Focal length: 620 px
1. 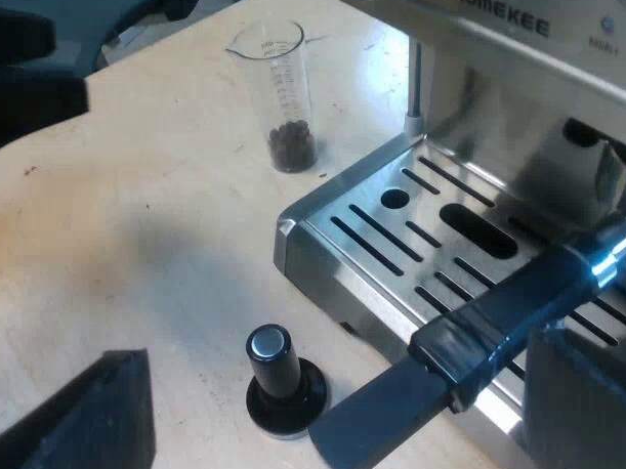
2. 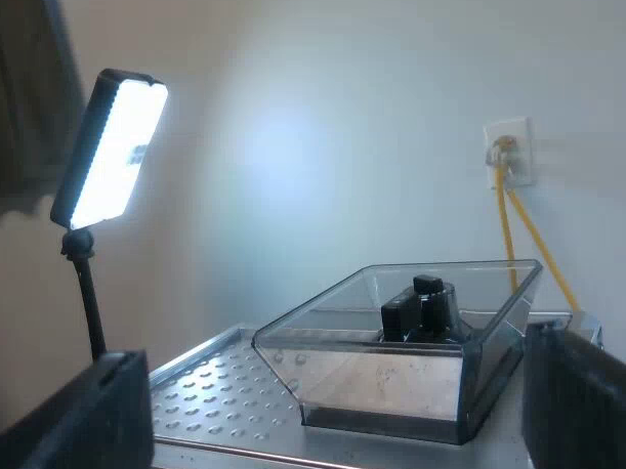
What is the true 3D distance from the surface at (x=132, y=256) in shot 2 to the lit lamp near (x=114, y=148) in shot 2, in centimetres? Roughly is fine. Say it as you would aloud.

seventy-six centimetres

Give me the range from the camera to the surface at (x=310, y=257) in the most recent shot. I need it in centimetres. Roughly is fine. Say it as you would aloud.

one hundred thirty-one centimetres

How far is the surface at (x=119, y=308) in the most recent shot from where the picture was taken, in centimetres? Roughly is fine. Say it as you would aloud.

one hundred sixty-four centimetres

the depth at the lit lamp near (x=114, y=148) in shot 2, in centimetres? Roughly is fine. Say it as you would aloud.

eighty-six centimetres

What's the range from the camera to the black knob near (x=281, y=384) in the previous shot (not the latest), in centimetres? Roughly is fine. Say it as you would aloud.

thirty-five centimetres

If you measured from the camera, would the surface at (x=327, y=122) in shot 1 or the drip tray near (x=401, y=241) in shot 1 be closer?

the drip tray near (x=401, y=241) in shot 1

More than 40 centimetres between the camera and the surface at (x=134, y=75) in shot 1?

yes

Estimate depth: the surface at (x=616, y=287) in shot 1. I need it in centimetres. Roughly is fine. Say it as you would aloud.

thirty-four centimetres

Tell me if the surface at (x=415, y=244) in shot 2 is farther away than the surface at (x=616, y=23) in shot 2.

yes

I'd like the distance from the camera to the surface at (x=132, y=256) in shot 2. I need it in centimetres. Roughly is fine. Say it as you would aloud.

one hundred fifty-eight centimetres

